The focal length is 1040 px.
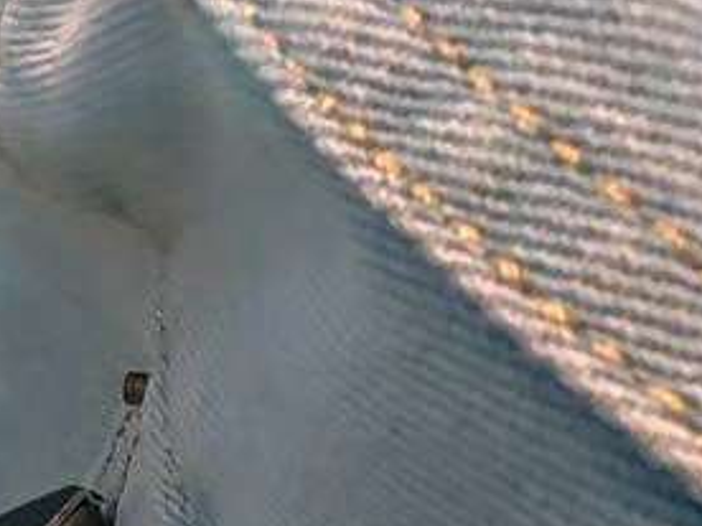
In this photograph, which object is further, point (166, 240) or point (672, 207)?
point (166, 240)

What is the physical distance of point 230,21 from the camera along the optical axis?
6.6cm

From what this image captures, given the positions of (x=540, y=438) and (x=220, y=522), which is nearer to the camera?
(x=540, y=438)

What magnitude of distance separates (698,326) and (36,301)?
85 mm

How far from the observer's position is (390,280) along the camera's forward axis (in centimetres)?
6.0

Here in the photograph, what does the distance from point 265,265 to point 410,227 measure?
0.58 inches

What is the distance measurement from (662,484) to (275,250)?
0.029m

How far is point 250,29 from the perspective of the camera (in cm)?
6.6

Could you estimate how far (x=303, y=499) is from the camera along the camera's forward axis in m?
0.071

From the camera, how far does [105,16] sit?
71 mm

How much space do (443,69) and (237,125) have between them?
0.046 feet

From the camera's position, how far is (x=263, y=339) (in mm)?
72

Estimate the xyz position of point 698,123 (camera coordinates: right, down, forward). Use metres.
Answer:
(0.019, -0.008, 0.059)

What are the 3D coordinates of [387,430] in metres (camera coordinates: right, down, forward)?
(0.002, 0.010, 0.063)

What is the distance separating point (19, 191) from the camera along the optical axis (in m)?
0.102

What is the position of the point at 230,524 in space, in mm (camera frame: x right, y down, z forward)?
(-9, 20, 79)

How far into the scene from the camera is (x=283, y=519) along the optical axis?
7.3cm

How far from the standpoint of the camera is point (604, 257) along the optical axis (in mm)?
57

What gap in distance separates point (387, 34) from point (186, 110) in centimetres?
1.5
